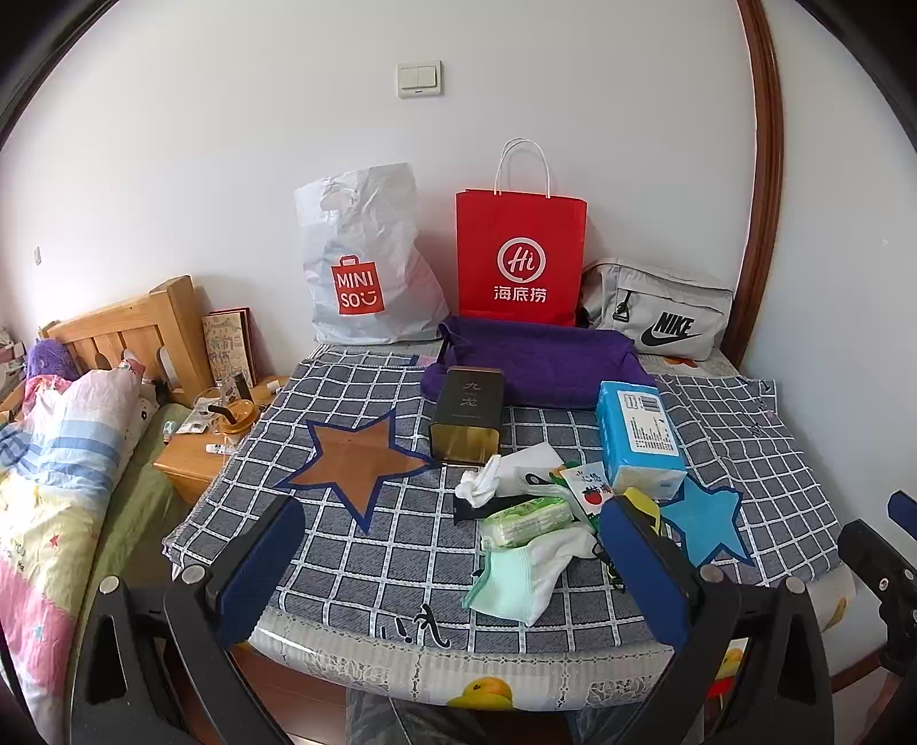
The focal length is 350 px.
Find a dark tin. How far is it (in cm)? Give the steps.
Location: (467, 416)
Opposite edges: (434, 412), (501, 419)
Size in pixels = sqrt((501 - 434)^2 + (419 - 412)^2) = 67 px
Actual size ≈ 7.6 cm
Depth = focal length * actual size / size in pixels = 350 * 7.6 / 67 = 39.7 cm
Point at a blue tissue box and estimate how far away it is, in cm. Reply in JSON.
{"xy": [639, 436], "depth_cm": 36.9}
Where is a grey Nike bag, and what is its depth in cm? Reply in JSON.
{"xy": [659, 313], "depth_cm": 58.6}
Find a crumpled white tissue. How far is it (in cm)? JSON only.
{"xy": [479, 485], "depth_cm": 33.9}
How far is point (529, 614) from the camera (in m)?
0.249
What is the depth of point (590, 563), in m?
0.306
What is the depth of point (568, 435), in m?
0.455
